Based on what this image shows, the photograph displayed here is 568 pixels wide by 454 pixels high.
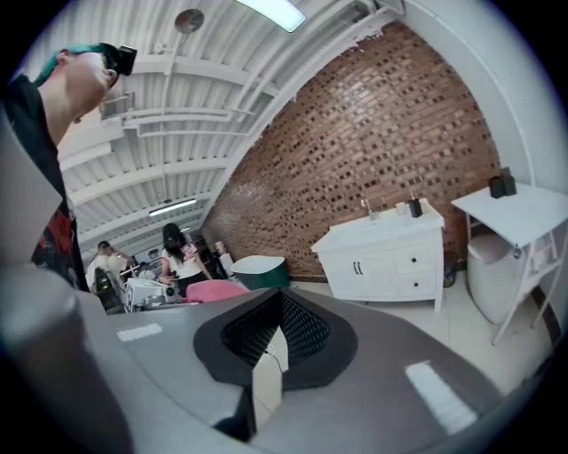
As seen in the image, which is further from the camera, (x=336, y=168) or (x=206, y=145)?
(x=206, y=145)

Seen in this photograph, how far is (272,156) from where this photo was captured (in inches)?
73.96

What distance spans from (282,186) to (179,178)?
266.6cm

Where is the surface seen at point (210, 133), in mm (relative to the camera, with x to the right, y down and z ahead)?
(-1039, -1313, 1621)

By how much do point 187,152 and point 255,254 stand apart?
102.27 inches

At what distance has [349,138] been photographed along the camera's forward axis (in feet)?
3.713

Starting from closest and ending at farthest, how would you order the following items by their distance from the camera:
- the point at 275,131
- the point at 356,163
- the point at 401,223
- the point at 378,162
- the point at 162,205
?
1. the point at 401,223
2. the point at 378,162
3. the point at 356,163
4. the point at 275,131
5. the point at 162,205

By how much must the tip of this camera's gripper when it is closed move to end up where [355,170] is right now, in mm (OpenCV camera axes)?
(749, -578, 1096)

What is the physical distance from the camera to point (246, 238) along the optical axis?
10.326ft

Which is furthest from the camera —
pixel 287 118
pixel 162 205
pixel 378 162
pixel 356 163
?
pixel 162 205

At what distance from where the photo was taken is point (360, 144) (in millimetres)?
1080

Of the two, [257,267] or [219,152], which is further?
[219,152]

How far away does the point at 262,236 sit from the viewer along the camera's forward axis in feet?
8.686

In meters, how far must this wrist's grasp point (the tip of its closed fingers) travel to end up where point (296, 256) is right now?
2.104

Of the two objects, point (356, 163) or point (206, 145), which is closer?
point (356, 163)

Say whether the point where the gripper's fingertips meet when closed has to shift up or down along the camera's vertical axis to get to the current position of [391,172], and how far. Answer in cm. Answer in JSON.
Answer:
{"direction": "up", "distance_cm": 51.0}

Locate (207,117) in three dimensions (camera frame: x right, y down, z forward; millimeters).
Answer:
(-998, -1415, 1387)

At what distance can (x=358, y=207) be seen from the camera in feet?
4.227

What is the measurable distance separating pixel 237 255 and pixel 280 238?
7.366 ft

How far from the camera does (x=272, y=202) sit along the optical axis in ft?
7.150

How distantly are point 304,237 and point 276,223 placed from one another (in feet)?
1.890

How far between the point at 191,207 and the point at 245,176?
327.0 centimetres

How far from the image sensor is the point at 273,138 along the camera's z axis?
1.767 m

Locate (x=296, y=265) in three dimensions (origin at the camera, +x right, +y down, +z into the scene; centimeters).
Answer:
(25.6, 72.6, 220.3)

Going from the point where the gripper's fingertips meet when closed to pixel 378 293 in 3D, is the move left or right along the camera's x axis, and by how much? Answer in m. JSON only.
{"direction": "right", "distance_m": 0.834}

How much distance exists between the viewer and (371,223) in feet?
3.747

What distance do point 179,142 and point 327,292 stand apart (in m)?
3.324
